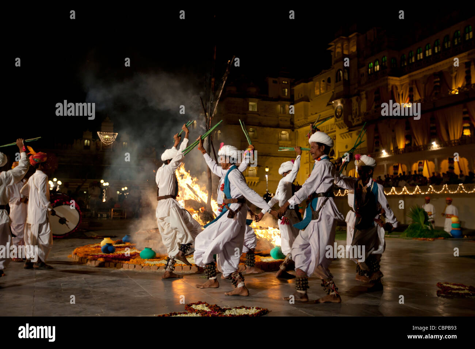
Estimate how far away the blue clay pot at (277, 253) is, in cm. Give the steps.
Edge pixels: (270, 255), (285, 255)
Actual size ≈ 33.3 cm
Size in pixels = 285 − 270 = 15 px
Focal length ≈ 380 px
Depth = focal length × actual size / size in pixels = 380 × 33.3 / 15 = 843.6 cm
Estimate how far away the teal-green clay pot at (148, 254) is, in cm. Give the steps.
Edge pixels: (139, 254), (156, 254)
Actual size ≈ 37.2 cm
Size in pixels = 156 − 139 = 17 px
Depth = focal length × actual size / size in pixels = 380 × 37.2 / 17 = 831.5 cm
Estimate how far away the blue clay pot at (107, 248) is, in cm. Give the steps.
Edge pixels: (100, 248), (115, 248)
Actual size ≈ 34.6 cm
Size in pixels = 115 − 100 = 15 px
Depth = focal length × actual size / size in pixels = 380 × 34.6 / 15 = 876.5 cm
